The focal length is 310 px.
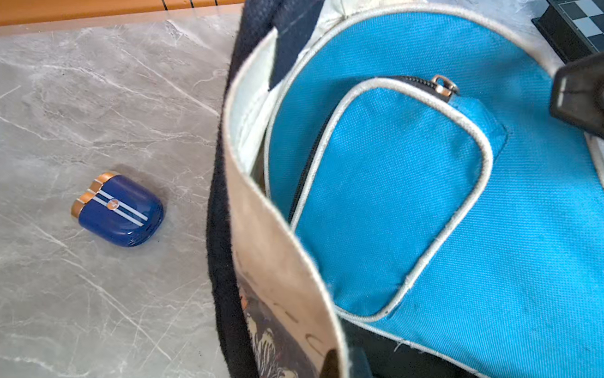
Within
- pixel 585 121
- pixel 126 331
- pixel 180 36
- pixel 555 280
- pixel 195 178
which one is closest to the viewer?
pixel 585 121

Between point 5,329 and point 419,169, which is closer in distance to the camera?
point 419,169

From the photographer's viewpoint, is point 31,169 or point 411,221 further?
point 31,169

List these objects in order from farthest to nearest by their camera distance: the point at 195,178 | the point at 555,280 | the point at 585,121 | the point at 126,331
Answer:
the point at 195,178, the point at 126,331, the point at 555,280, the point at 585,121

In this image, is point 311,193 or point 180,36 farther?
point 180,36

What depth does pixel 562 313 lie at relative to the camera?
145 millimetres

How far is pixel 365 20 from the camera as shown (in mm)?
154

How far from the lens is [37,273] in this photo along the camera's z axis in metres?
0.333

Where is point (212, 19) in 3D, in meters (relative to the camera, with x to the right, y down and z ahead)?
(-0.125, -0.230, 0.476)

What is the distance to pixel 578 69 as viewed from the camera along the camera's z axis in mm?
91

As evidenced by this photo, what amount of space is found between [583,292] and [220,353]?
0.285 meters

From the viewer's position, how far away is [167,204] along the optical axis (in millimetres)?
360

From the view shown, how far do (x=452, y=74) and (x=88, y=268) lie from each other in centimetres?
35.8

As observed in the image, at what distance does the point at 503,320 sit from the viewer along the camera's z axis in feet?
0.521

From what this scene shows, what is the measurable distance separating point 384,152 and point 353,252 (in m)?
0.059

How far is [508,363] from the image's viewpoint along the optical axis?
161 mm

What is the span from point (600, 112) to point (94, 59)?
0.520m

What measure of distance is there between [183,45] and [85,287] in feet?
0.990

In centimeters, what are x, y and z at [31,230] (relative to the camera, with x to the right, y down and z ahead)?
(-26.3, 3.8, 35.1)

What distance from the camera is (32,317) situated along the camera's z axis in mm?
317

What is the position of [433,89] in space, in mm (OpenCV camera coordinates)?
(63, -44, 140)

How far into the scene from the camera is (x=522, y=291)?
15.2 cm
